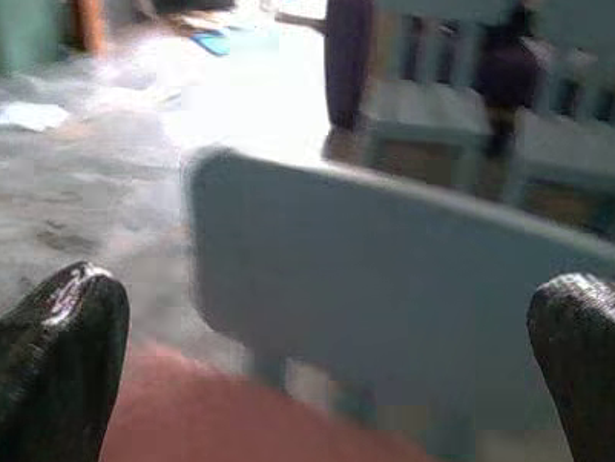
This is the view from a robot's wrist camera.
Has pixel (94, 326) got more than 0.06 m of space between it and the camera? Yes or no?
Yes

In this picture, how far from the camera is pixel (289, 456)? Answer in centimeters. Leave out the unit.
49.1

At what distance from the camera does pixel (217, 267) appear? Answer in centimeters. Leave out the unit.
57.1

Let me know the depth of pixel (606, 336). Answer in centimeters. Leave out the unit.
8.2

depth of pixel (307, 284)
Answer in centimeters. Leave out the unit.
54.2

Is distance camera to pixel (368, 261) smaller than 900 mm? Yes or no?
Yes

